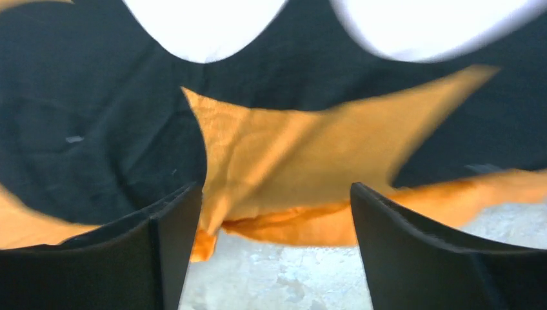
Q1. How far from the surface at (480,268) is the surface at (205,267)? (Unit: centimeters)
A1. That's roughly 34.3 cm.

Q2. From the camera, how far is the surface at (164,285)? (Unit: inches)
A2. Looks like 4.0 in.

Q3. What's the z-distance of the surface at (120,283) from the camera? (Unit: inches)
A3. Its depth is about 2.9 in.

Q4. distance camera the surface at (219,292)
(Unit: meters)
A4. I'd say 0.349 m.

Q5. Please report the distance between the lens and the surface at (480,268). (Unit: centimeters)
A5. Somewhere near 5.4 cm.

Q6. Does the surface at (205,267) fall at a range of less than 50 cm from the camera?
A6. Yes

